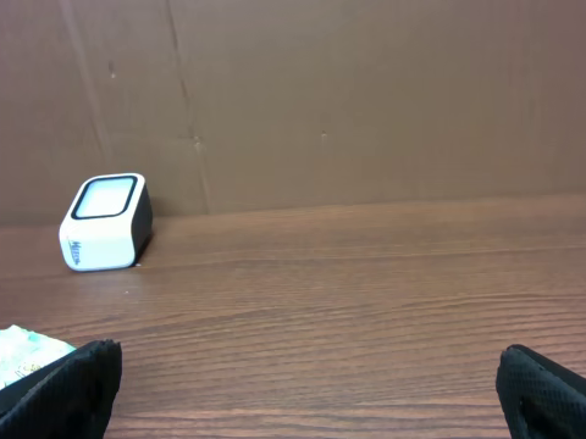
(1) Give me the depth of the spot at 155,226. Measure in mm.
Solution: 624 millimetres, roughly.
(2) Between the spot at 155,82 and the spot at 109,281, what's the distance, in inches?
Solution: Straight line: 11.1 inches.
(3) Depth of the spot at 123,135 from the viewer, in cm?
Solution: It's 60.4 centimetres away.
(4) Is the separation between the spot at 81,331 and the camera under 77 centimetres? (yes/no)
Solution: yes
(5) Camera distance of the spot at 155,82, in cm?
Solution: Close to 56.7 centimetres.
